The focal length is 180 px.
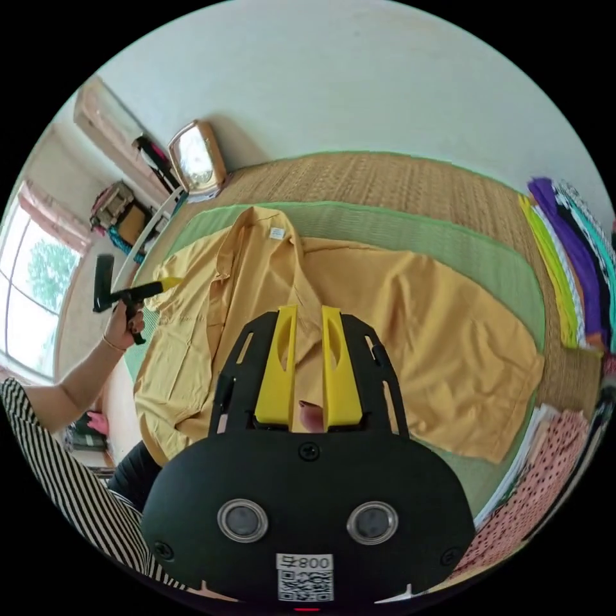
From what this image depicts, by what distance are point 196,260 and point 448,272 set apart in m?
0.57

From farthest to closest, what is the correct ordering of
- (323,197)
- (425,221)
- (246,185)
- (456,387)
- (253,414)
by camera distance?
(246,185)
(323,197)
(425,221)
(456,387)
(253,414)

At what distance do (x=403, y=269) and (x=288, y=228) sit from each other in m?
0.21

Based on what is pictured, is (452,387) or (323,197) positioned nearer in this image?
(452,387)

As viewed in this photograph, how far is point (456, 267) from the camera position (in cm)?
22.9

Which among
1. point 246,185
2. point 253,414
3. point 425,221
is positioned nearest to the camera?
point 253,414

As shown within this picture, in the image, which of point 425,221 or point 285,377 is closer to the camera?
point 285,377

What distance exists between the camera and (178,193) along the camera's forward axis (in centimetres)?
68.1

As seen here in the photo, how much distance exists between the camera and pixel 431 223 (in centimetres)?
26.5

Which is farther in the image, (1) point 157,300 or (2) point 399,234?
(1) point 157,300

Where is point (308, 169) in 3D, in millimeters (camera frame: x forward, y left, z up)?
(429, 6, 421)

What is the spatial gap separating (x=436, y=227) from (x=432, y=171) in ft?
0.70

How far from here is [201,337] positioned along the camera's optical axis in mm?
335

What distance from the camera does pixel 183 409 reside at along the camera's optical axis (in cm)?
28.1

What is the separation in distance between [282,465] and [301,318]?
0.22 m

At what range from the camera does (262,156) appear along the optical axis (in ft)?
1.71

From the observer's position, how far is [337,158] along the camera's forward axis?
1.342 feet

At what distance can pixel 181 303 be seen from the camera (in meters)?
0.40

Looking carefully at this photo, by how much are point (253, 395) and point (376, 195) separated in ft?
1.38

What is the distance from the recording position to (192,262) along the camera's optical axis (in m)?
0.44

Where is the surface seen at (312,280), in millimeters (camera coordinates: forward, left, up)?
(293, -2, 54)

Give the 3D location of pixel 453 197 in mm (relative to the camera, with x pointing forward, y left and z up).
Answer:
(267, -311, 251)

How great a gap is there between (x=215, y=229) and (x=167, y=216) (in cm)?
162.2
